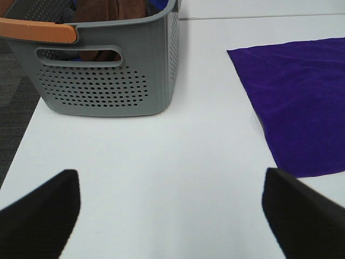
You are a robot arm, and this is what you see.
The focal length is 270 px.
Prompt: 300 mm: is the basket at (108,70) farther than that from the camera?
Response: Yes.

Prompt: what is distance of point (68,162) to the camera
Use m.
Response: 0.426 m.

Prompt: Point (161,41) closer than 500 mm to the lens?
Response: Yes.

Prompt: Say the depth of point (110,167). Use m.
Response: 0.417 m.

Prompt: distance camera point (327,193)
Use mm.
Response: 377 mm.

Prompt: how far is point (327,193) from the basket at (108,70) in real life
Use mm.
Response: 354 mm.

